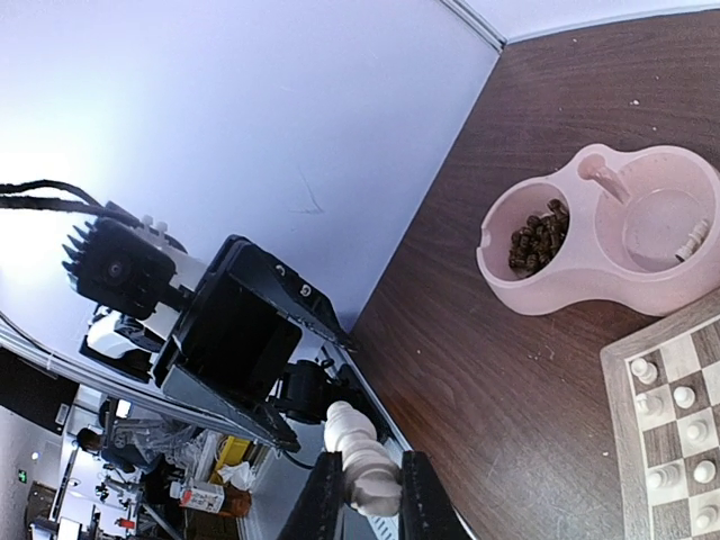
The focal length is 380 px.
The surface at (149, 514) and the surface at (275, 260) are 3.919 m apart.
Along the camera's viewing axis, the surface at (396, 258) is 0.695 m out.
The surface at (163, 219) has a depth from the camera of 0.600 m.
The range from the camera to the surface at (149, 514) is 2.655 m.
